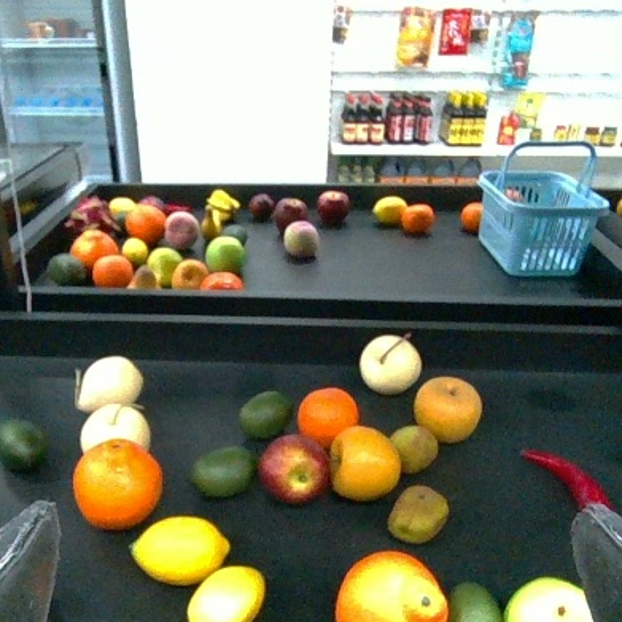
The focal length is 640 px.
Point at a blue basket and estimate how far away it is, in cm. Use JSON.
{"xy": [540, 221], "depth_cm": 138.3}
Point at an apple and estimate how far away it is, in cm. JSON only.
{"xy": [295, 466], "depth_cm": 71.9}
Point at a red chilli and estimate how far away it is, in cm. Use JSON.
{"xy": [563, 474], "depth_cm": 76.8}
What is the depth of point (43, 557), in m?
0.096
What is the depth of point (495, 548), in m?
0.683
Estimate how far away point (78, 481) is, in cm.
68.5
